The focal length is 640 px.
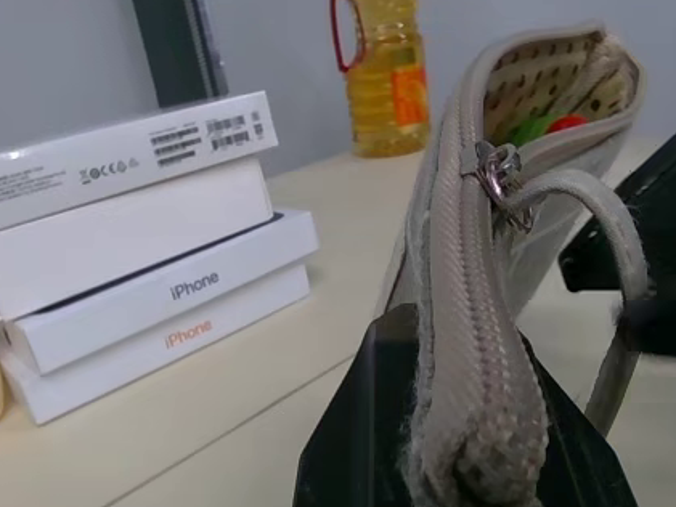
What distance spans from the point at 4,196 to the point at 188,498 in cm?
16.7

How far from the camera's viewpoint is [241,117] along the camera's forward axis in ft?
1.225

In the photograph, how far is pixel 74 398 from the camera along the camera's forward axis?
1.066 ft

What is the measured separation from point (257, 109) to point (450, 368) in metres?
0.337

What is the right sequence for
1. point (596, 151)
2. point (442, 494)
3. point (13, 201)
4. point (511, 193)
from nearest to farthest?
1. point (442, 494)
2. point (511, 193)
3. point (596, 151)
4. point (13, 201)

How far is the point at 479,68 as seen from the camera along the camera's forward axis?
11.3 cm

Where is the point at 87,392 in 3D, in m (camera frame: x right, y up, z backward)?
(-0.128, -0.071, -0.328)

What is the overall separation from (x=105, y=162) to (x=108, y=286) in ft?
0.212

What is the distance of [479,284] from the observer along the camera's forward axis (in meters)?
0.066

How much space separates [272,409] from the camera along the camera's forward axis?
295mm

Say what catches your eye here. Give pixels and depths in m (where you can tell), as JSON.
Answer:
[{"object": "highlighter", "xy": [530, 129]}, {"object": "red marker", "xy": [569, 122]}, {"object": "grid pouch", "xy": [471, 321], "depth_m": 0.063}]

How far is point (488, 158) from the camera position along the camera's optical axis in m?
0.088

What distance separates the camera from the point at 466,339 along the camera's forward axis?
0.061 metres

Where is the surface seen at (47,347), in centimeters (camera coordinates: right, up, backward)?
(-14.0, -4.6, -31.2)

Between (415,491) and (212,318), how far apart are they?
0.319 m

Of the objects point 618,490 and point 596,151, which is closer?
point 618,490

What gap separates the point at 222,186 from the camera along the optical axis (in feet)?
1.229

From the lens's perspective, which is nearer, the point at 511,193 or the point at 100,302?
the point at 511,193
